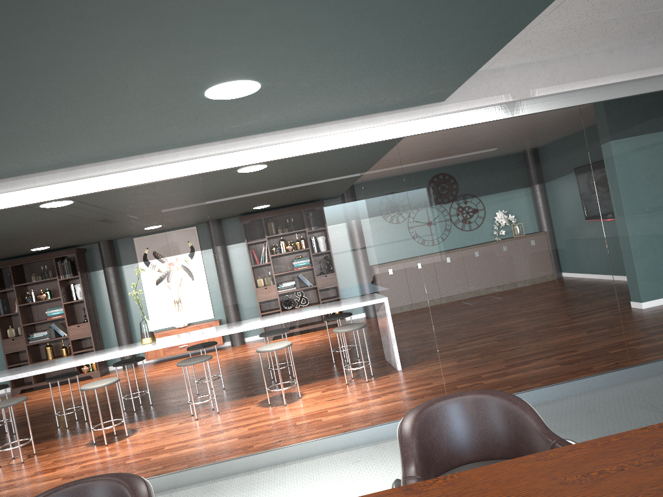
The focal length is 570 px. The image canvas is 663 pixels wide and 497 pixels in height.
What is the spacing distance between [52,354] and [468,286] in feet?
24.0

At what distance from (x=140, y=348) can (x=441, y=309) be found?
2899 millimetres

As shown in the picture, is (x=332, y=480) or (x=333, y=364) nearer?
(x=332, y=480)

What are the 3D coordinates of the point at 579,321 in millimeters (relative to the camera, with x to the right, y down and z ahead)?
(1646, 484, 3816)

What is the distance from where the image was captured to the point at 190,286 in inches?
141

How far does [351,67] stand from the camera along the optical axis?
99.5 inches

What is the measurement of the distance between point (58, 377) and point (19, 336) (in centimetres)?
340

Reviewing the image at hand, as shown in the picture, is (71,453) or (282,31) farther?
(71,453)

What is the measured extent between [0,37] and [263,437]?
2714 mm

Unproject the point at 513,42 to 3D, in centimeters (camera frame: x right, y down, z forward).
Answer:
(101, -115, 319)

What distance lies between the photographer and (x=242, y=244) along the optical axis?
360 centimetres

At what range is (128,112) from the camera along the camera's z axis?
8.36 feet

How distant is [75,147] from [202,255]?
38.6 inches

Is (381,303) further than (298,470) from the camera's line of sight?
Yes

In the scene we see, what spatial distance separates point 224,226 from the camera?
3.59 metres

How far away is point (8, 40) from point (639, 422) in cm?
339

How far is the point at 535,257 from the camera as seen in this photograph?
12.4 feet

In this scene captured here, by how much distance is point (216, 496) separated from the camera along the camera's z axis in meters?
3.29

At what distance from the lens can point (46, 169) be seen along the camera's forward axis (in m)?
3.32

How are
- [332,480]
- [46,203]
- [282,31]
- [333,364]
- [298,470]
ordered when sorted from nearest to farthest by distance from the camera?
[282,31], [332,480], [298,470], [333,364], [46,203]

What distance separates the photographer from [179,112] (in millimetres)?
2708

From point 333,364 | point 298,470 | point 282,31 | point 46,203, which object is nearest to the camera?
point 282,31

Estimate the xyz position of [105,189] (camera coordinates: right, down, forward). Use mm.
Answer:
(-1377, -358, 3503)
